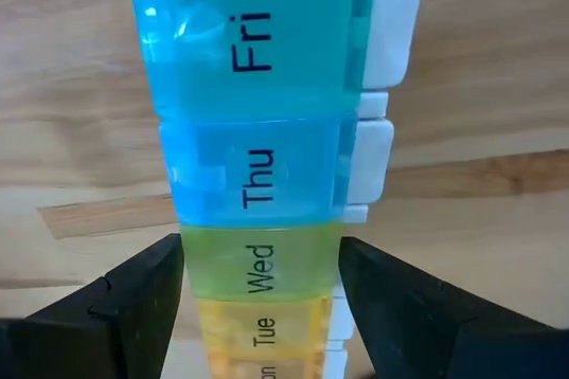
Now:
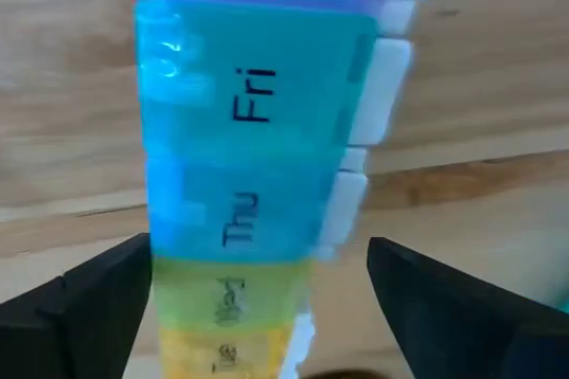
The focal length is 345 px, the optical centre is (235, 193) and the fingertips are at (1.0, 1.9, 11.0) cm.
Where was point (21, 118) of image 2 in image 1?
[121, 99]
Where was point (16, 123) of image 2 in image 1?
[118, 105]
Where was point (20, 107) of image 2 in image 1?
[120, 88]
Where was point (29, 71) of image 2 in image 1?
[121, 55]
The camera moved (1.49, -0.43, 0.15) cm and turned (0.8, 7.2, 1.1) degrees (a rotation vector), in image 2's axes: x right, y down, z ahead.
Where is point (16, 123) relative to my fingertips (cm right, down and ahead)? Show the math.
In image 1: (118, 105)
Lens distortion: small
With the camera's turn undone = (118, 105) rotated by (-0.8, -7.2, -1.1) degrees = (66, 108)
Shift in x = 66 - 16 = 50 px
Pixels from centre = 66 - 235 = -169 px
Depth = (focal length * move right - pixels from centre * move ahead) / shift = (345 * 1.49 - (-169) * 0.15) / 50 = (514.05 - (-25.35)) / 50 = 539.4 / 50 = 10.8 cm
Right of the camera = (x - centre x) * depth / focal length = (16 - 235) * 10.8 / 345 = -6.9 cm
Down from the camera = (y - centre y) * depth / focal length = (123 - 193) * 10.8 / 345 = -2.2 cm
From the fingertips = (right, down, depth) - fingertips = (-6.9, -2.2, 10.8) - (1.0, 1.9, 11.0) = (-7.9, -4.1, -0.2) cm
Between the fingers? no
